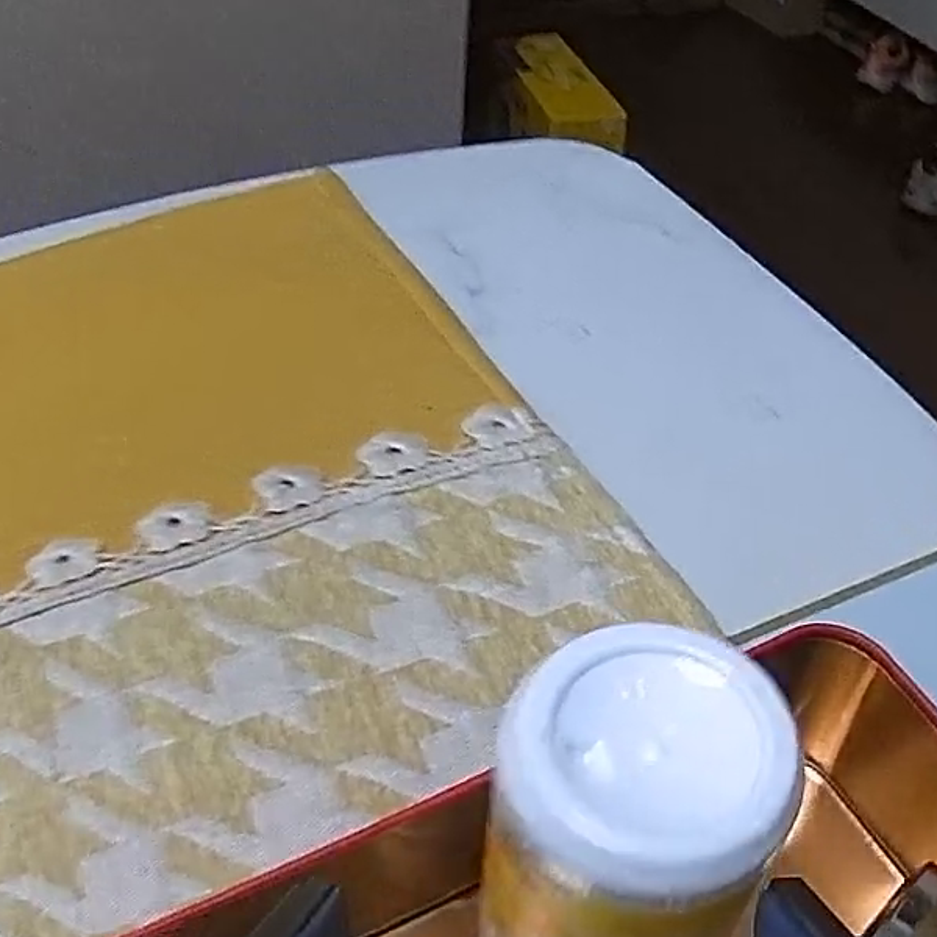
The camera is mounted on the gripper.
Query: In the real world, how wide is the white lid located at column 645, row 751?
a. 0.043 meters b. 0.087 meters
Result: a
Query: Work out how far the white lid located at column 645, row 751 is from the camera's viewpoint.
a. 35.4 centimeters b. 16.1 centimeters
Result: b
